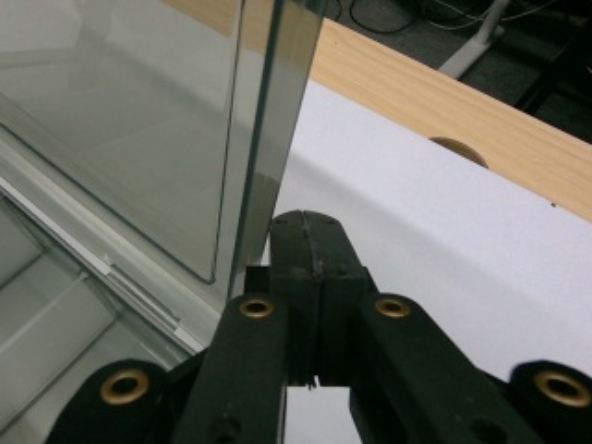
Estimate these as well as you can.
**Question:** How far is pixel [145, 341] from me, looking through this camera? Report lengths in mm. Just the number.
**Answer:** 156

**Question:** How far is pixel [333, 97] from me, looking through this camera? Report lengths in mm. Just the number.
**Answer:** 249

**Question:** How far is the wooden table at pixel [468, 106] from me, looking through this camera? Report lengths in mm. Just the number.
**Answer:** 294

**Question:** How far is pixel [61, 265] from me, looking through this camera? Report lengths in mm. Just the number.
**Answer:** 169

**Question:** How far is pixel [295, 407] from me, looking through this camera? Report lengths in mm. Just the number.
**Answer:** 152

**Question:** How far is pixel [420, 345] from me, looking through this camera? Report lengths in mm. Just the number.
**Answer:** 63

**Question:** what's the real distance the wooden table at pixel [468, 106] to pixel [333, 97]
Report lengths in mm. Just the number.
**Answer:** 109

